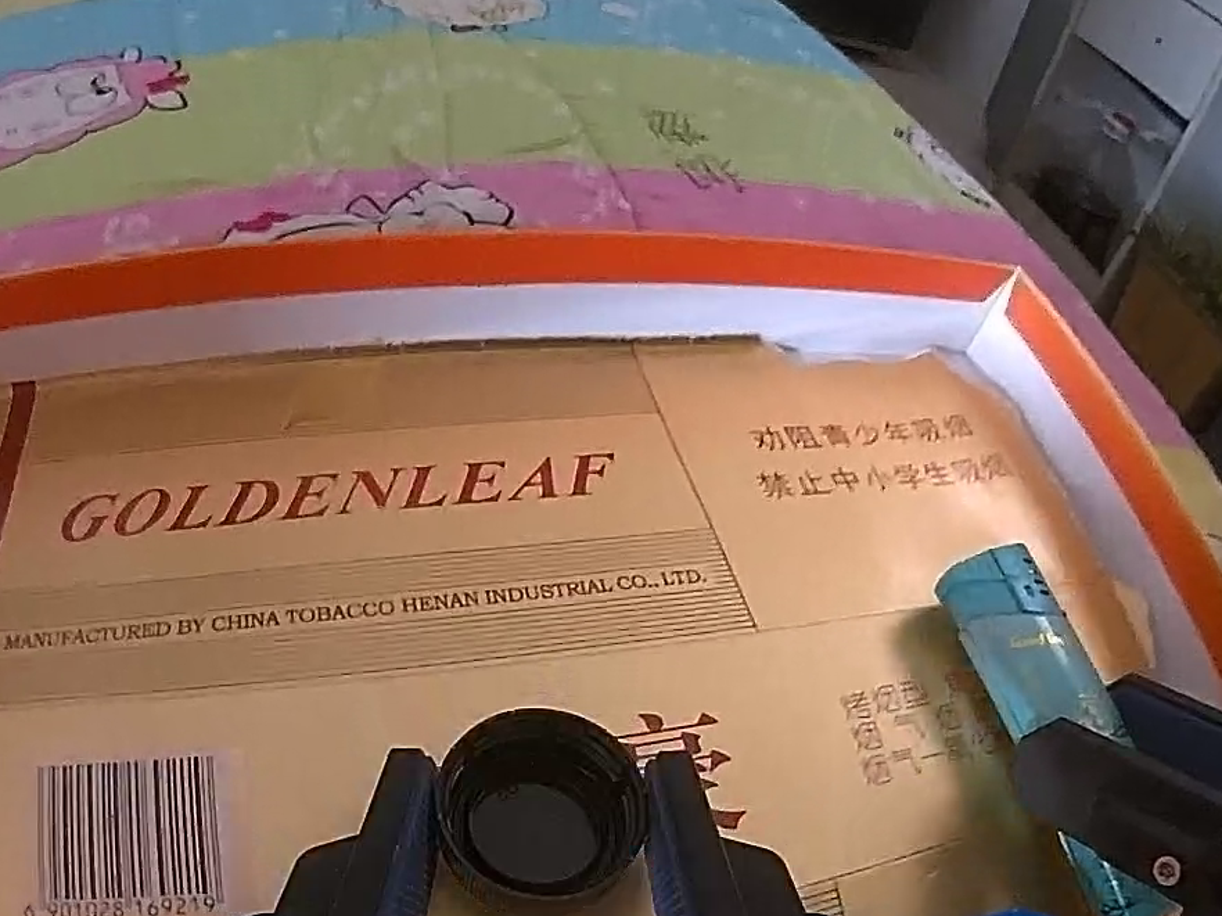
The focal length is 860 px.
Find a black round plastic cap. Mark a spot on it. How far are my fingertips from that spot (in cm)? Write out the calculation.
Where the fingertips would meet: at (544, 776), depth ~ 13.1 cm
Black round plastic cap: at (543, 801), depth ~ 12.2 cm
Ahead = object depth - fingertip depth = 12.2 - 13.1 = -0.9 cm
Right of the fingertips ~ 0.0 cm
Down from the fingertips ~ 0.2 cm
Distance = sqrt(ahead**2 + right**2 + down**2) = sqrt((-0.9)**2 + 0.0**2 + 0.2**2) = 0.9 cm
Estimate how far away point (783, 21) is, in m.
0.417
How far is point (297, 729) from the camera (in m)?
0.133
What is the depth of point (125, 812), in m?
0.119
